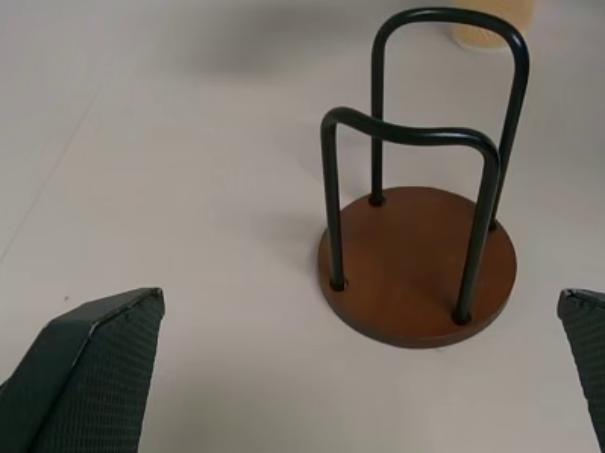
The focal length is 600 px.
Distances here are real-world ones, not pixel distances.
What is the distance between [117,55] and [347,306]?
1.007 feet

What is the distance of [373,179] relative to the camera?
0.318 metres

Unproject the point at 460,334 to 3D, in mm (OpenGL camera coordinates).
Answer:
(74, -51, -280)

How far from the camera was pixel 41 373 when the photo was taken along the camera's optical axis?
0.067 metres

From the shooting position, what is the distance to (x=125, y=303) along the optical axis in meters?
0.088

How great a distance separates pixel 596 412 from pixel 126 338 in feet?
0.240

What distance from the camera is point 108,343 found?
7.8cm

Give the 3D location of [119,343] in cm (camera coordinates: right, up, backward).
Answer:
(-2.5, -1.6, -8.2)

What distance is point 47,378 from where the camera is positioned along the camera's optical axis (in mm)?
66

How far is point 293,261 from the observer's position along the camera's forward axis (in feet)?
1.053

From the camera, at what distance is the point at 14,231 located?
0.361 m

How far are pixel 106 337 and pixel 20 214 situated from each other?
1.078ft

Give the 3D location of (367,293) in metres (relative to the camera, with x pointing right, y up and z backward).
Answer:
(0.032, -0.033, -0.296)

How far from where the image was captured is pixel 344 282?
0.983 ft

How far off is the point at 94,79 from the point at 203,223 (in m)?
0.187

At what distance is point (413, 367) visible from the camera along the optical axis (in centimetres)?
27.8
